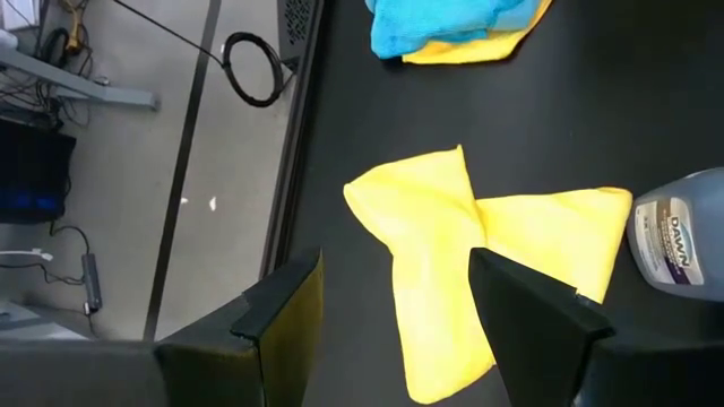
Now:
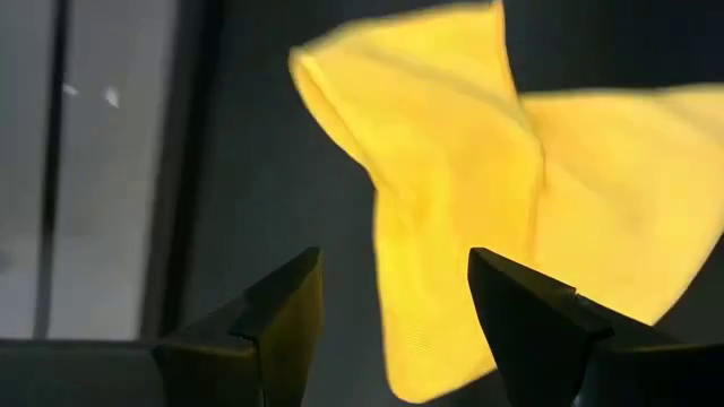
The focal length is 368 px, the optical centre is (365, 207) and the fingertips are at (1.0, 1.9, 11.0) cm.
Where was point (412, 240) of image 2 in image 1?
[412, 285]
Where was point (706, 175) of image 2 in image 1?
[586, 240]
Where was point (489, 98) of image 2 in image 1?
[452, 201]
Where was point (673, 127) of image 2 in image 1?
[563, 212]
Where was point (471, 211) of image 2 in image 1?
[444, 266]
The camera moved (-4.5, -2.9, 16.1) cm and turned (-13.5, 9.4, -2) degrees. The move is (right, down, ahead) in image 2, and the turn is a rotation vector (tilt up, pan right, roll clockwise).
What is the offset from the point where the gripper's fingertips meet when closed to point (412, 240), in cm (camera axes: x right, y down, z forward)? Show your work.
Match in image 1: (412, 285)
Lens distortion: small
Without the rotation = (412, 285) rotated by (13.5, -9.4, 2) degrees = (350, 197)
Shift in x = 350 - 412 = -62 px
Pixels from centre = 350 - 365 = -15 px
Depth = (focal length · move right - pixels from centre · move ahead) / shift = (368 · (-4.5) - (-15) · 16.1) / (-62) = (-1656 - (-241.5)) / (-62) = -1414.5 / (-62) = 22.8 cm
Right of the camera = (x - centre x) · depth / focal length = (412 - 365) · 22.8 / 368 = 2.9 cm
Down from the camera = (y - centre y) · depth / focal length = (240 - 207) · 22.8 / 368 = 2.0 cm
Offset = (right, down, depth) - fingertips = (2.9, 2.0, 22.8) - (1.0, 1.9, 11.0) = (1.9, 0.1, 11.8) cm
Between the fingers? no
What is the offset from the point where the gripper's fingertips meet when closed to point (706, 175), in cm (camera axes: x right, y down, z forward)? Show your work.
Match in image 1: (586, 240)
Lens distortion: small
Without the rotation = (586, 240) rotated by (13.5, -9.4, 2) degrees = (511, 160)
Shift in x = 511 - 706 = -195 px
Pixels from centre = 511 - 365 = 146 px
Depth = (focal length · move right - pixels from centre · move ahead) / shift = (368 · (-4.5) - 146 · 16.1) / (-195) = (-1656 - 2350.6) / (-195) = -4006.6 / (-195) = 20.5 cm
Right of the camera ≈ 19.3 cm
Down from the camera ≈ -1.8 cm
Offset = (right, down, depth) - fingertips = (19.3, -1.8, 20.5) - (1.0, 1.9, 11.0) = (18.3, -3.7, 9.5) cm
Between the fingers? no
